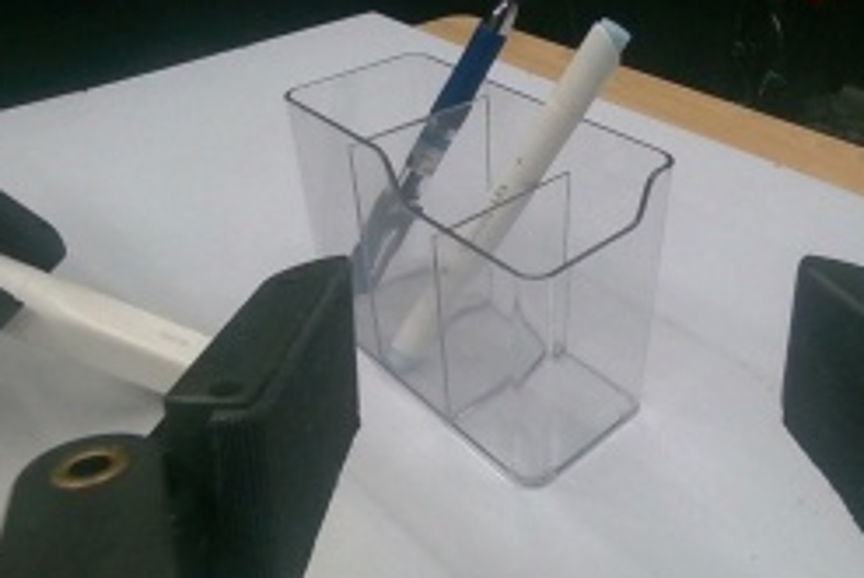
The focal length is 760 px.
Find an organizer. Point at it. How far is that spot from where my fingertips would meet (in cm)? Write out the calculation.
Where the fingertips would meet: pixel (552, 307), depth ≈ 11.2 cm
Organizer: pixel (522, 362), depth ≈ 21.9 cm
Ahead = object depth - fingertip depth = 21.9 - 11.2 = 10.7 cm
Right of the fingertips ≈ 0.0 cm
Down from the fingertips ≈ 2.2 cm
Straight-line distance = √(ahead² + right² + down²) = √(10.7² + 0.0² + 2.2²) = 10.9 cm
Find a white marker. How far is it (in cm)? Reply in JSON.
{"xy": [599, 57], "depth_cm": 23.1}
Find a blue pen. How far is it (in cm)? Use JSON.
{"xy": [393, 211], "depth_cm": 23.9}
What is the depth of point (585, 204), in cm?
26.0
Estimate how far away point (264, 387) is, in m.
0.071
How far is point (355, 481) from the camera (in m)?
0.255
